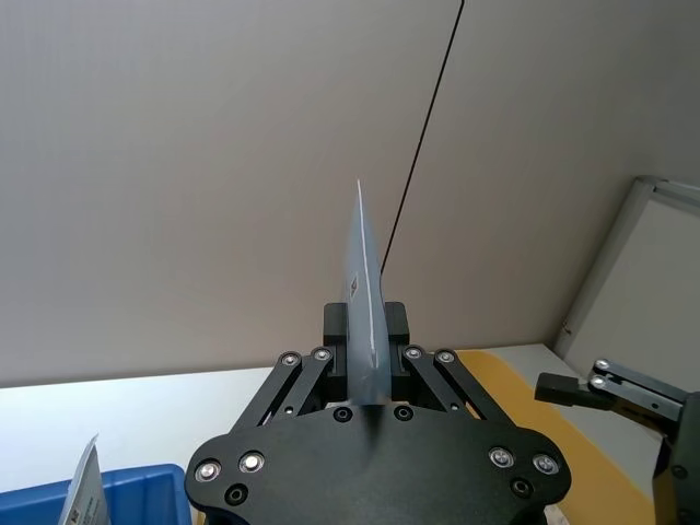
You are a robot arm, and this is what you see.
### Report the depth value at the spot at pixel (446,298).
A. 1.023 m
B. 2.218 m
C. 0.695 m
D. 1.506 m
C

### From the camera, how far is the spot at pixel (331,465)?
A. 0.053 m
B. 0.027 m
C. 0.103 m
C

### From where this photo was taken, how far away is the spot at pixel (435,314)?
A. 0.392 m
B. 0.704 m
B

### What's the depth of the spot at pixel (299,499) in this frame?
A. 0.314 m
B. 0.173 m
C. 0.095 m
C

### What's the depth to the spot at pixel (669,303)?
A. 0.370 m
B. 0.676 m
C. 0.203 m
B

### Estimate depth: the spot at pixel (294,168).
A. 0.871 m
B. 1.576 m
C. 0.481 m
C

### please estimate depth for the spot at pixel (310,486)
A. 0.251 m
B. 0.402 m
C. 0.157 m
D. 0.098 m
D

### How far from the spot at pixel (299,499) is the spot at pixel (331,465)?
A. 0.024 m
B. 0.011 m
B

